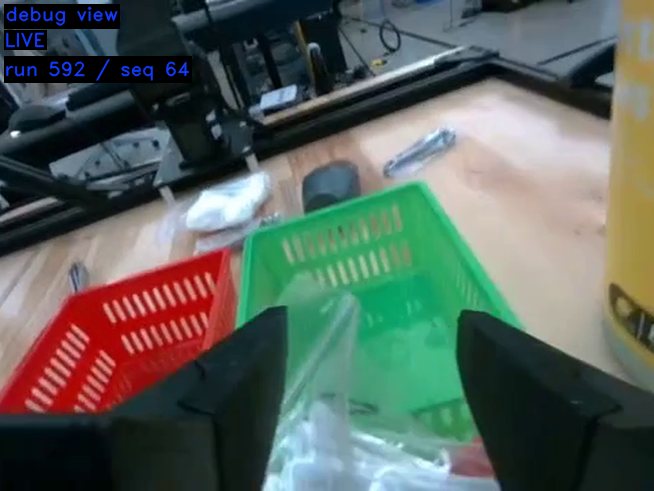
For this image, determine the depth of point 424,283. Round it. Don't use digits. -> Eleven inches.
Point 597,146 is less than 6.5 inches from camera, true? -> No.
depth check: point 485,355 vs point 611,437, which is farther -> Point 485,355.
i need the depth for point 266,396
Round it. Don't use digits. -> Three inches.
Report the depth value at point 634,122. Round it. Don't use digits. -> Five inches.
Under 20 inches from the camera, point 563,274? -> Yes.
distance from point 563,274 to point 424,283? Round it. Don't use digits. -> Three inches.
